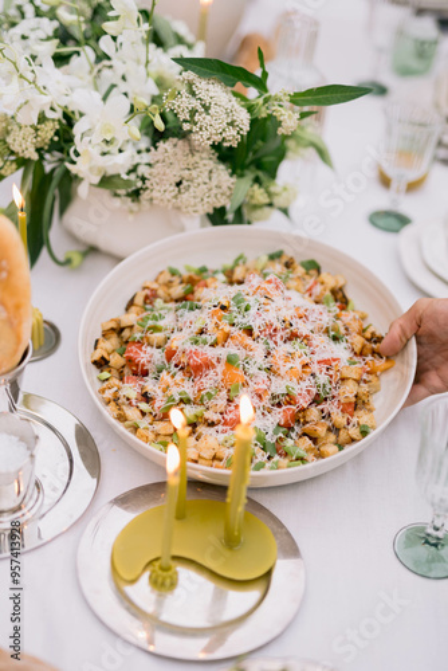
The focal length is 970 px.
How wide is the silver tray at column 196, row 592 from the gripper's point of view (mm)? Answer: 180 mm
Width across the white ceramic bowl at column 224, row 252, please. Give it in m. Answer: 0.355 m
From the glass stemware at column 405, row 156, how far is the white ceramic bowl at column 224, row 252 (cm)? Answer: 29.2 cm
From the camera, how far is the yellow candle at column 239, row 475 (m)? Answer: 0.763 m
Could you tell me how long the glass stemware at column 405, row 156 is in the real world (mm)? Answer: 161 mm
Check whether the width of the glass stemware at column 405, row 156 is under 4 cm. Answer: no
